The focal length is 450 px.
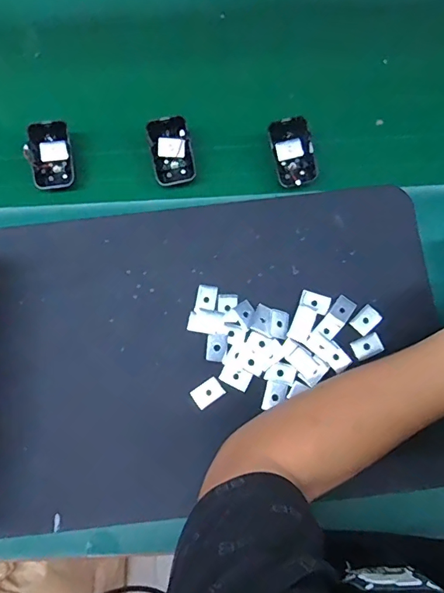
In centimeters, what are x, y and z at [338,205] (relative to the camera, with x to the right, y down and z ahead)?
(12.4, -9.7, 48.0)

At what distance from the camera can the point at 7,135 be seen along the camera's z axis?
1.711 feet

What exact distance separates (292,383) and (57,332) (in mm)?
240

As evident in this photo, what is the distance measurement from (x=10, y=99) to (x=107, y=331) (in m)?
0.31

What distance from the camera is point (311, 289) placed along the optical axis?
0.46 metres

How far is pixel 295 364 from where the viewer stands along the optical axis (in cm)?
43.5

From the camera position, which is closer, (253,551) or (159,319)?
(253,551)

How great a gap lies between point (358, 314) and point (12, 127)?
1.447ft

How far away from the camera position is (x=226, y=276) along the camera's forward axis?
46.1 centimetres

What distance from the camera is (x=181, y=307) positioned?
45.5 cm

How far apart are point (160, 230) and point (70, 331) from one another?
0.14 meters

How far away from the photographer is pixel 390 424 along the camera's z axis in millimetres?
321

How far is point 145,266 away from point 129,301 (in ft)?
0.13

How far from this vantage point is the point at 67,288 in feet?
1.51

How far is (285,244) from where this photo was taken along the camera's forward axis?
18.47 inches

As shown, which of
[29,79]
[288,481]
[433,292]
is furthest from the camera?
[29,79]

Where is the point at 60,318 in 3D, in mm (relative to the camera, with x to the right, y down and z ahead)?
(-164, 22, 458)

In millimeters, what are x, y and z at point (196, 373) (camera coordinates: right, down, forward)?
(-25, 75, 436)

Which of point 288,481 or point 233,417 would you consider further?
point 233,417

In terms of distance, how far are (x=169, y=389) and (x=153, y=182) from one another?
8.60 inches

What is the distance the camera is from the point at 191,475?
0.42 m

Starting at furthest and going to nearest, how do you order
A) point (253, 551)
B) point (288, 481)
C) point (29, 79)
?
1. point (29, 79)
2. point (288, 481)
3. point (253, 551)

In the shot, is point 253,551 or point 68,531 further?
point 68,531
